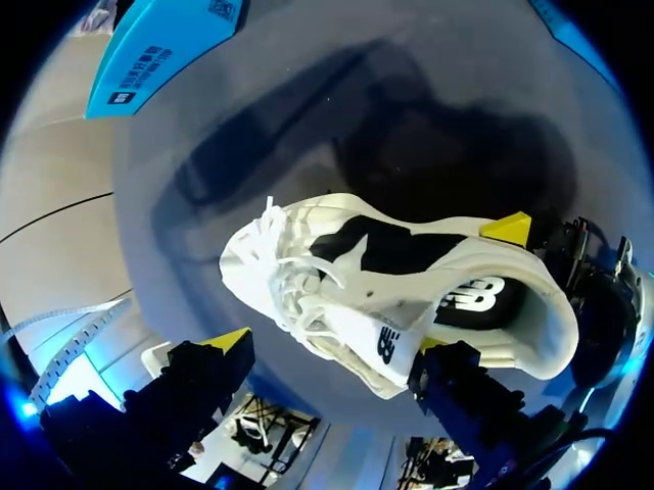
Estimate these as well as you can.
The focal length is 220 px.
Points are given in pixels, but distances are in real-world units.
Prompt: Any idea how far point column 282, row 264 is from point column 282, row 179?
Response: 105 millimeters.

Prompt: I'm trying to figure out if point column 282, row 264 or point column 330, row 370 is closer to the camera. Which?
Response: Point column 282, row 264.

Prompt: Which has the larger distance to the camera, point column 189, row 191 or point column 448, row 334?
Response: Point column 189, row 191.

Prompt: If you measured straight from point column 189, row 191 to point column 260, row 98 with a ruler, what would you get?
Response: 165 millimeters.

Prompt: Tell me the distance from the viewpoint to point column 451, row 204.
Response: 154 millimeters.

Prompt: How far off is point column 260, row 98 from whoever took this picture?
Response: 179 millimeters.

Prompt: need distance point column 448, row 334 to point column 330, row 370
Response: 182 millimeters.

